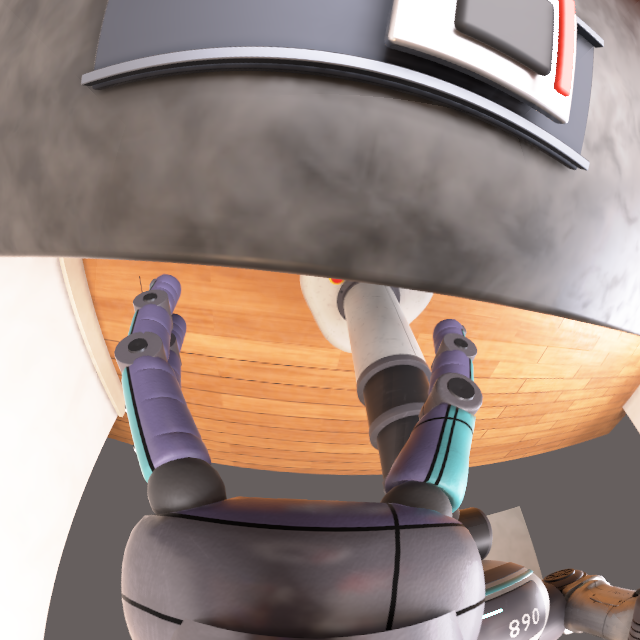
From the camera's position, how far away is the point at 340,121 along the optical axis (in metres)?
0.104

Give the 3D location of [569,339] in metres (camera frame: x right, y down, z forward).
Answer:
(1.530, 0.120, 1.293)

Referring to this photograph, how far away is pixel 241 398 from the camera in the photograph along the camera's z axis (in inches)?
56.90

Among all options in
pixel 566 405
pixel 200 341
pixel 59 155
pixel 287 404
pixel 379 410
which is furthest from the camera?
pixel 566 405

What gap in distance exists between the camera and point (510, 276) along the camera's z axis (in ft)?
0.482

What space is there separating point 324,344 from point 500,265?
111.7 centimetres

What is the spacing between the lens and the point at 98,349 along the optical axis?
3.827 feet

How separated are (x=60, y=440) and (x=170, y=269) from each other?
0.977m

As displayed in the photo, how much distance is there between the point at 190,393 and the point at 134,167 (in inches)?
60.37

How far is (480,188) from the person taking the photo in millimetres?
119

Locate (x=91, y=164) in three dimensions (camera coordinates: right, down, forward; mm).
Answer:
(-122, -83, 103)

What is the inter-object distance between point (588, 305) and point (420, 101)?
0.201 meters

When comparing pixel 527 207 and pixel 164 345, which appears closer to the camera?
pixel 164 345

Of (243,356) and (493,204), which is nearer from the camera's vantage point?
(493,204)

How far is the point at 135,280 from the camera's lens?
1.043 metres

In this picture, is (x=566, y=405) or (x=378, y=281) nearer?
(x=378, y=281)

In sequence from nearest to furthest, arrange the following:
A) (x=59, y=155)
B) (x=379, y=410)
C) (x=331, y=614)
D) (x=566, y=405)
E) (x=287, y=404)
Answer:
(x=331, y=614), (x=59, y=155), (x=379, y=410), (x=287, y=404), (x=566, y=405)

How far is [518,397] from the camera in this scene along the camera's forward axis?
155.8cm

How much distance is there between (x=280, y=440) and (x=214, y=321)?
925 millimetres

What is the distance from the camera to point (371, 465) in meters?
1.906

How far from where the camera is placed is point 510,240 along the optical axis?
134 millimetres

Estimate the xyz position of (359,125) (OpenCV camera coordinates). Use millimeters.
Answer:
(17, -85, 105)

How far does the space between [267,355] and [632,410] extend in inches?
160.94
